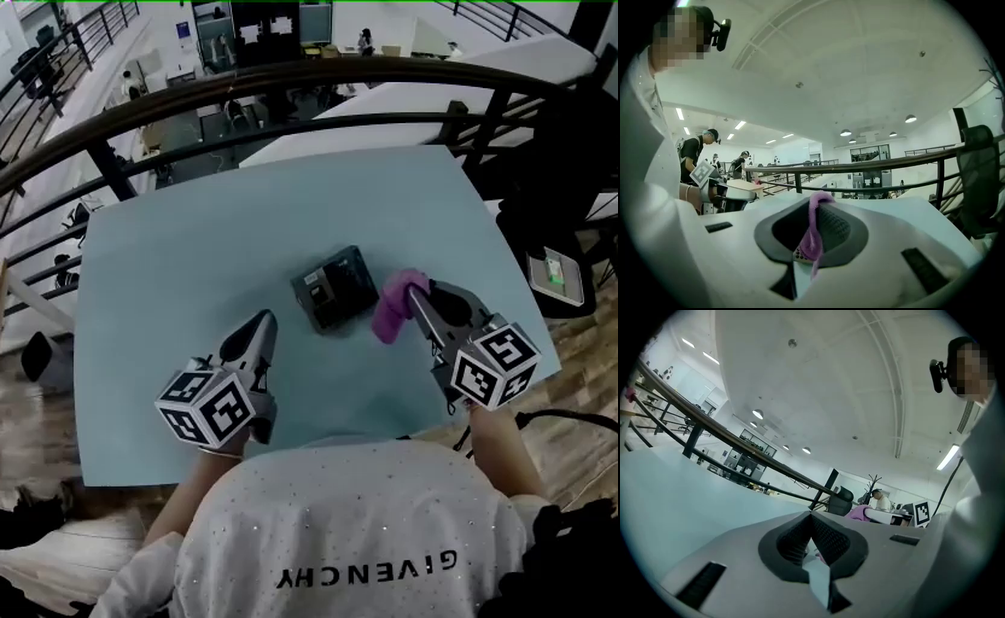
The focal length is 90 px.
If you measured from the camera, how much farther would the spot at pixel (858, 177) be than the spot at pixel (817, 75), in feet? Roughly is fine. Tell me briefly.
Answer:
It's 15 feet farther away.
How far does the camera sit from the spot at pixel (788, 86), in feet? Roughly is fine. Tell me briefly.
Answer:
About 9 feet from the camera.
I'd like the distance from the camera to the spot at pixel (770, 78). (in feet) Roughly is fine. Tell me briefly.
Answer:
It's about 7 feet away.
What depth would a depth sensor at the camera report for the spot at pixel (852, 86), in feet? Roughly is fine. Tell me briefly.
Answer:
Roughly 9 feet from the viewpoint.
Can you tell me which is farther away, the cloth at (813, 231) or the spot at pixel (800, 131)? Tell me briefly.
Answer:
The spot at pixel (800, 131) is further away.
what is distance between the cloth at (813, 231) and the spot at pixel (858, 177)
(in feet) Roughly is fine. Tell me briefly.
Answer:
About 26 feet, straight-line.
